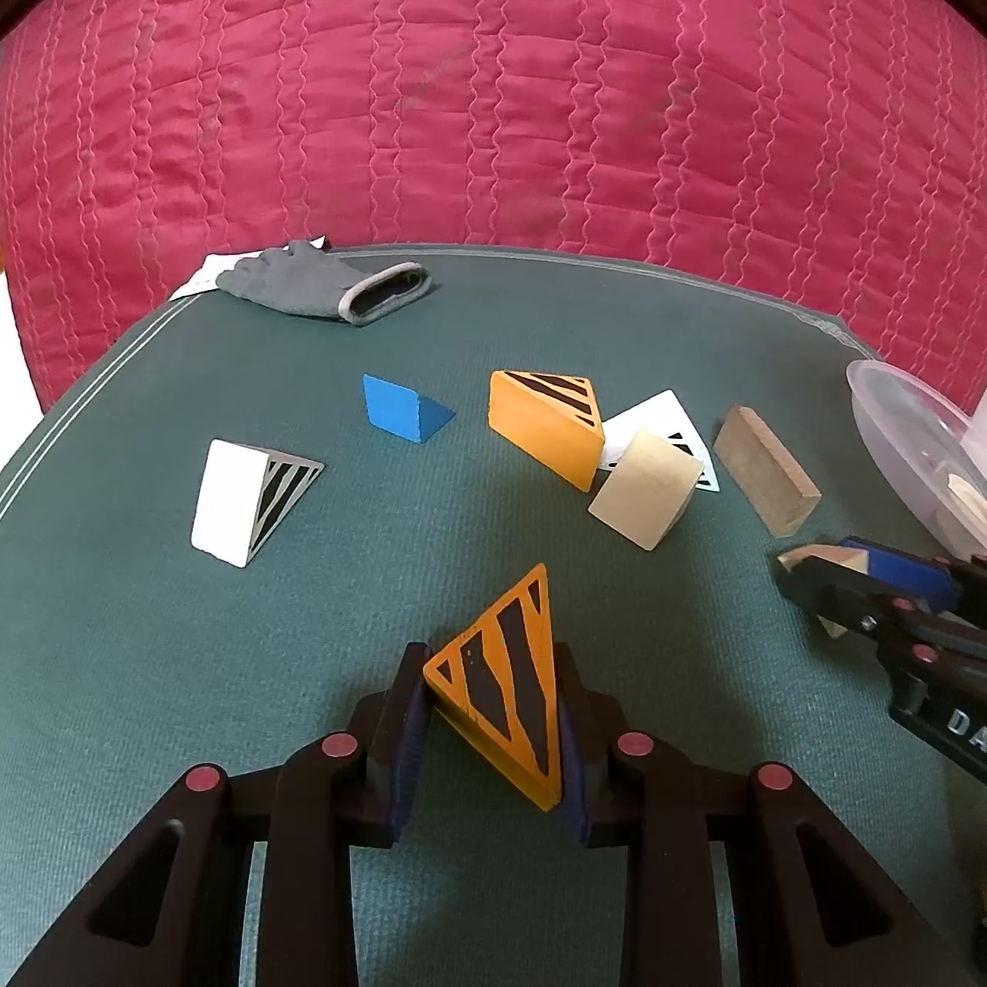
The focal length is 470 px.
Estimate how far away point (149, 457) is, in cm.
18.2
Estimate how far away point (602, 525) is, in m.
0.170
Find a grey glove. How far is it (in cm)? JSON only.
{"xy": [330, 285], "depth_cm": 28.1}
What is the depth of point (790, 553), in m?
0.149
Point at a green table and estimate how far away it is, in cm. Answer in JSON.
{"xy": [110, 646], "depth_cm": 11.8}
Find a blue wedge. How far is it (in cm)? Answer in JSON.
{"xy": [406, 411], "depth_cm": 18.3}
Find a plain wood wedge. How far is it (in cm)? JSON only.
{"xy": [645, 487], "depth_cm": 16.4}
